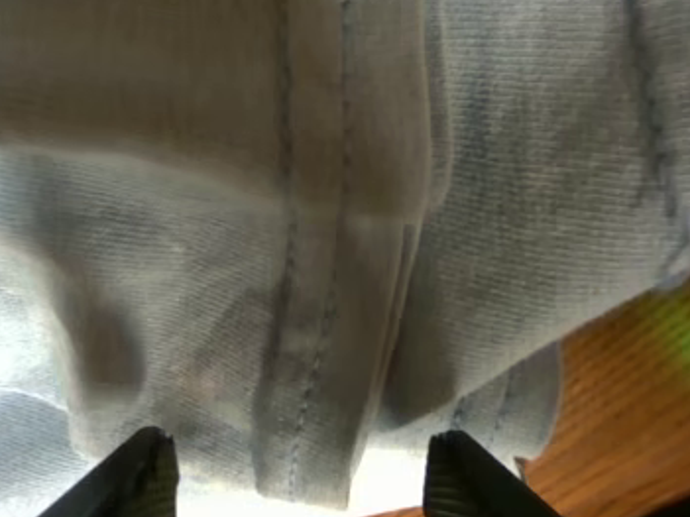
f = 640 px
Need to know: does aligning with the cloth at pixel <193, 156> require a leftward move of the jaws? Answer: yes
